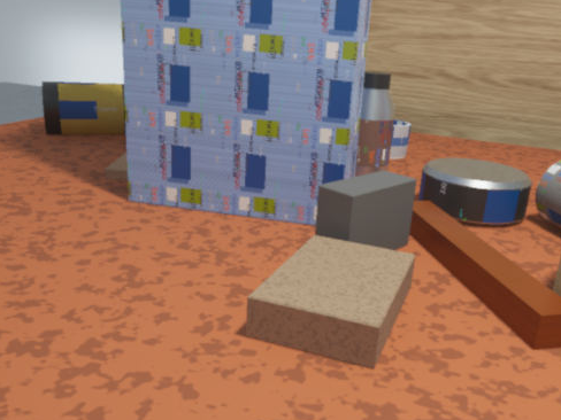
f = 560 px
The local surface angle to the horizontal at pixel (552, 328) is 90 degrees.
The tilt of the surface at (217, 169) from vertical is 0 degrees.
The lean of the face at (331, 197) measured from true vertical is 0 degrees.
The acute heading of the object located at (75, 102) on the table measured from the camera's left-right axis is 19 degrees.
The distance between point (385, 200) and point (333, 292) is 10cm.
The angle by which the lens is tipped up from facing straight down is 72 degrees.
